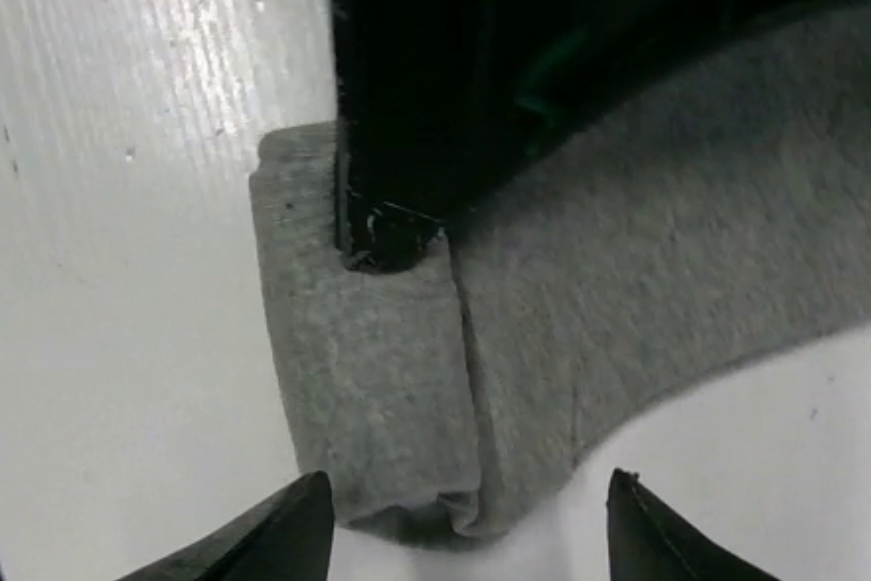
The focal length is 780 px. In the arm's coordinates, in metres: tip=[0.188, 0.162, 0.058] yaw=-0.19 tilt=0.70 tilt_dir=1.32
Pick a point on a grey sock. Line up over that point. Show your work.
Grey sock: at (844, 165)
Spot straight below the gripper: (466, 465)
Error right in the picture ≈ 0.095 m
Error up in the picture ≈ 0.067 m
Picture right, in the arm's axes = (cos(yaw), sin(yaw)) = (cos(-0.19), sin(-0.19)) = (0.982, -0.189)
Picture up, in the arm's axes = (-sin(yaw), cos(yaw)) = (0.189, 0.982)
Move = error right × picture right + error up × picture up = 0.095 × (0.982, -0.189) + 0.067 × (0.189, 0.982) = (0.106, 0.048) m
New position = tip + move = (0.188, 0.162) + (0.106, 0.048) = (0.294, 0.210) m
Length of the move = √(0.106² + 0.048²) = 0.116 m
Lined up before moving (within 0.02 m)? 0.116 ≥ 0.02, so no
